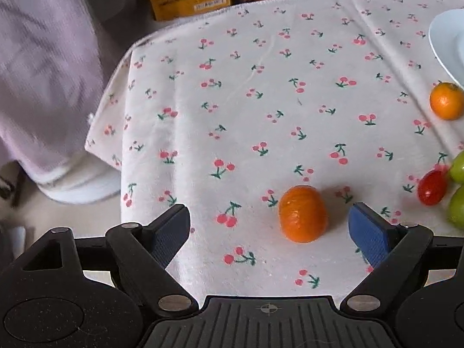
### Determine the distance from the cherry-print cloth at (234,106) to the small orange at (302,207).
4.6 inches

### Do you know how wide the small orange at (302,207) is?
1.0 inches

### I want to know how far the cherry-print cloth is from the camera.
10.1 inches

